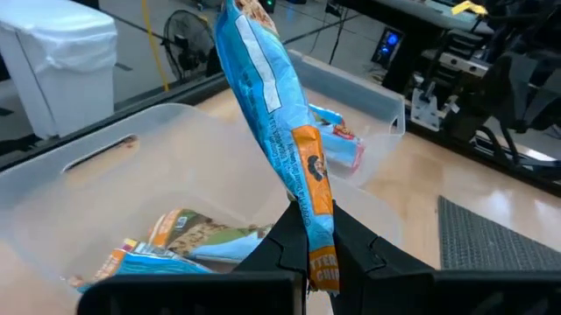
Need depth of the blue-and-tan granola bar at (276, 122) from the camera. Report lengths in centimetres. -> 9.8 cm
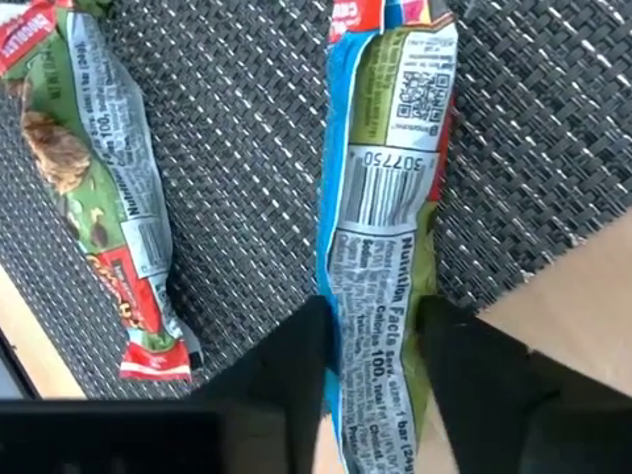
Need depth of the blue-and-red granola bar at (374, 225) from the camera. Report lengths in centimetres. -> 9.2 cm
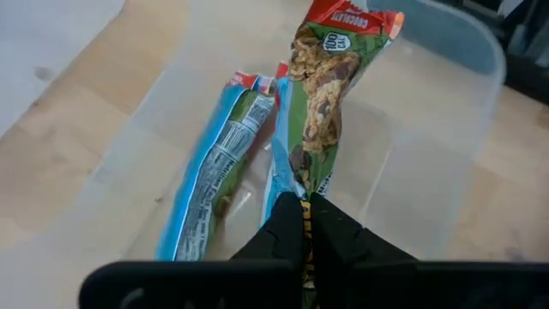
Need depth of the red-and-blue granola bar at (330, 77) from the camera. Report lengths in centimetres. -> 10.7 cm
